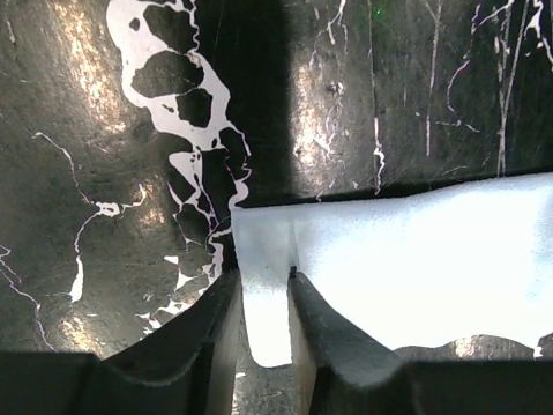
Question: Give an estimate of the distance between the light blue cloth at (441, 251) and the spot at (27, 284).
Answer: 5.4 inches

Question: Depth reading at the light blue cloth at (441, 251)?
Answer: 5.9 inches

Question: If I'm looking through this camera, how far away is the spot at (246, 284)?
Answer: 6.0 inches

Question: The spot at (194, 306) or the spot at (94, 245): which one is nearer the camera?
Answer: the spot at (194, 306)

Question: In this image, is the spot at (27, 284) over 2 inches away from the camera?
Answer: yes

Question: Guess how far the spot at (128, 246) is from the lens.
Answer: 5.5 inches

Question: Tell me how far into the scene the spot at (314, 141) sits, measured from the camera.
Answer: 5.0 inches

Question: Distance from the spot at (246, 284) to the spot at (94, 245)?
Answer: 2.0 inches

